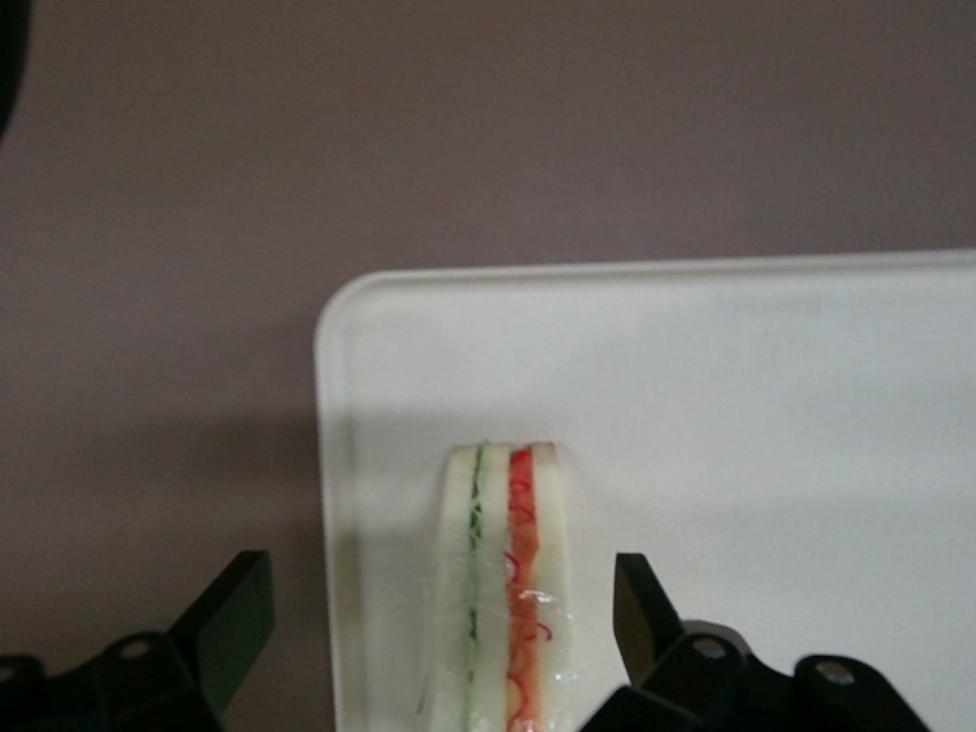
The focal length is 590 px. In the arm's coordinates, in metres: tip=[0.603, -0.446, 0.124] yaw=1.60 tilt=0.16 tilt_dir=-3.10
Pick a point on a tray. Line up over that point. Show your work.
Tray: pixel (760, 420)
Spot straight below the gripper: (464, 490)
Gap right in the image ~ 0.141 m
Gap up in the image ~ 0.028 m
Image right, in the arm's axes = (cos(yaw), sin(yaw)) = (cos(1.60), sin(1.60)) = (-0.029, 1.000)
Image up, in the arm's axes = (-sin(yaw), cos(yaw)) = (-1.000, -0.029)
Move = gap right * image right + gap up * image up = 0.141 * (-0.029, 1.000) + 0.028 * (-1.000, -0.029) = (-0.032, 0.140) m
New position = tip + move = (0.603, -0.446) + (-0.032, 0.140) = (0.571, -0.306) m
Distance to move = sqrt((-0.032)**2 + 0.140**2) = 0.144 m
Lined up before moving (within 0.02 m)? 0.144 >= 0.02, so no
